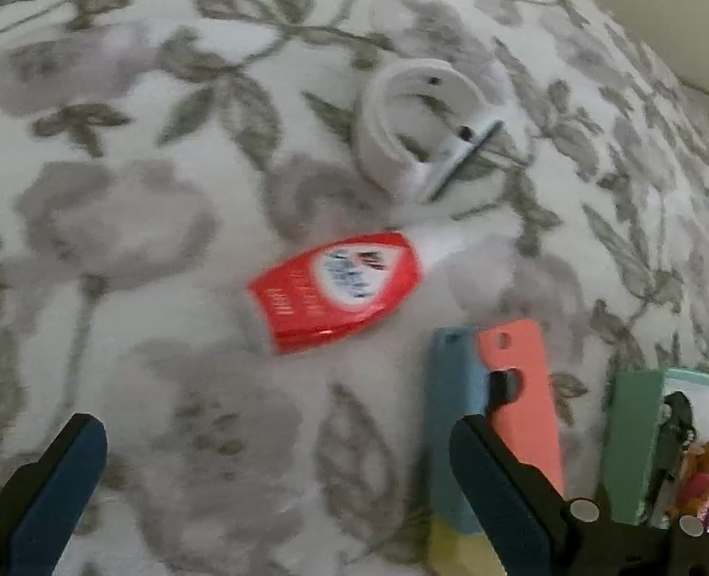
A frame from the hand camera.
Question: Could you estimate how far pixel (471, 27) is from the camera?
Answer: 19.5 centimeters

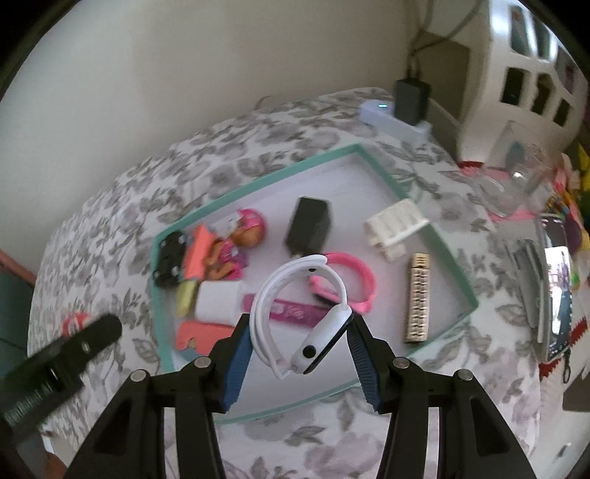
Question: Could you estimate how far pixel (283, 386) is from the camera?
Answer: 18.0 centimeters

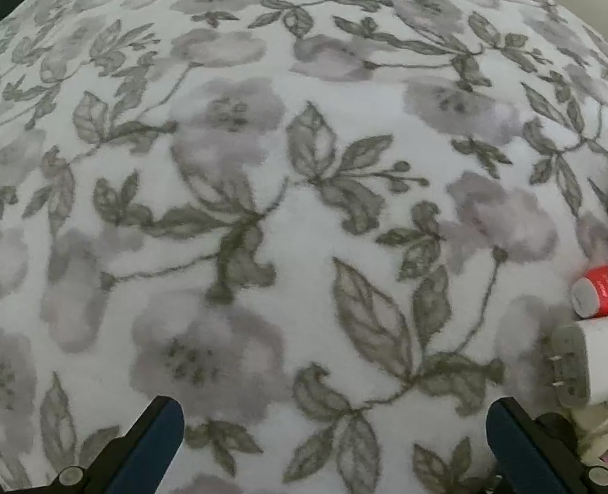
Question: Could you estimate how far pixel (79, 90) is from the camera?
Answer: 20.7 centimeters

